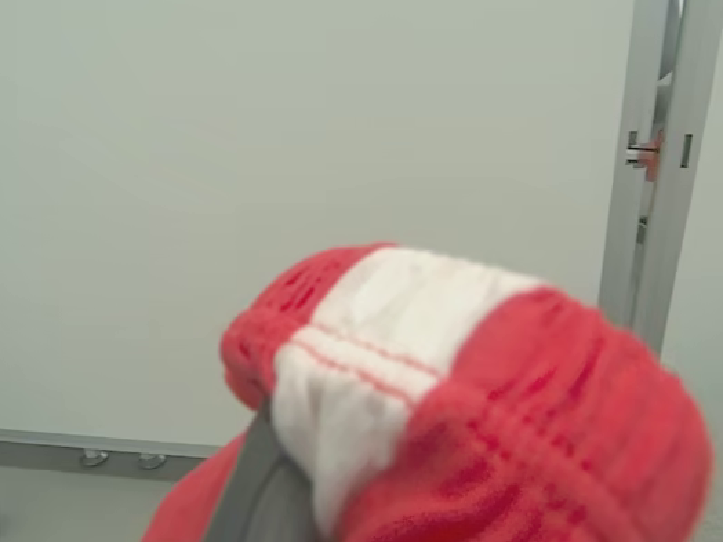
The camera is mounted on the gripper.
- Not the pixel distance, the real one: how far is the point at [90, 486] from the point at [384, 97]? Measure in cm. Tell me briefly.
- Estimated: 66 centimeters.
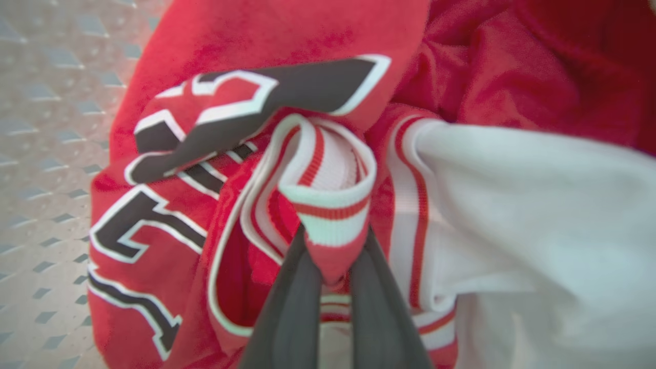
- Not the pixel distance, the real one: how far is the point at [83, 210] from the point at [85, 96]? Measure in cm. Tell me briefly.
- Estimated: 5 centimeters.
